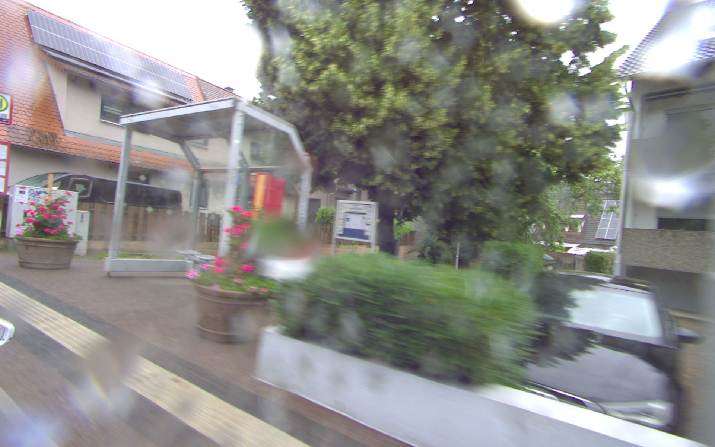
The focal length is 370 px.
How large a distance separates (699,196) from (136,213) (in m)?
17.2

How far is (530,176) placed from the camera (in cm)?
1021

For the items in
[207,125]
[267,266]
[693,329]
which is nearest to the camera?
[267,266]

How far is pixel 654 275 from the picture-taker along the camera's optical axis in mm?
12543

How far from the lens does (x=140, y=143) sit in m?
14.3

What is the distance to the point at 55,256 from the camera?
5.97 metres

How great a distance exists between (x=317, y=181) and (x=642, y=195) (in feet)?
37.2

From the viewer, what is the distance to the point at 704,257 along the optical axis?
10.4m

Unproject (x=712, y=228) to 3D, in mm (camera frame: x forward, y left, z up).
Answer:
(11573, -11140, 168)

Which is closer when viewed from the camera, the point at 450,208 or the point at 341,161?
the point at 341,161

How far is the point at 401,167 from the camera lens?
647cm

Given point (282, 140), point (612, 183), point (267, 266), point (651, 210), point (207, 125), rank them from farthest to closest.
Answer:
1. point (612, 183)
2. point (651, 210)
3. point (282, 140)
4. point (207, 125)
5. point (267, 266)

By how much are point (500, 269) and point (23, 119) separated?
1438 centimetres

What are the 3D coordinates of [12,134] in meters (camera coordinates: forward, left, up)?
(10.82, 10.21, 2.81)

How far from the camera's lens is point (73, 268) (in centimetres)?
648

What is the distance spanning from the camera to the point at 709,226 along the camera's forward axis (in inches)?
459

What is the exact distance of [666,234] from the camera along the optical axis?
11063 millimetres

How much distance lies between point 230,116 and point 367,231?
3.41 meters

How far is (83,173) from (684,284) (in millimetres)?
20286

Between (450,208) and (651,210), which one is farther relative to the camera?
(651,210)

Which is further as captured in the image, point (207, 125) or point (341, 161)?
point (341, 161)

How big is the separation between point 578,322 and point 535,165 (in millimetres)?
7739

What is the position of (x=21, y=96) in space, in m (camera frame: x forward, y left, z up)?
(11.71, 10.76, 4.21)
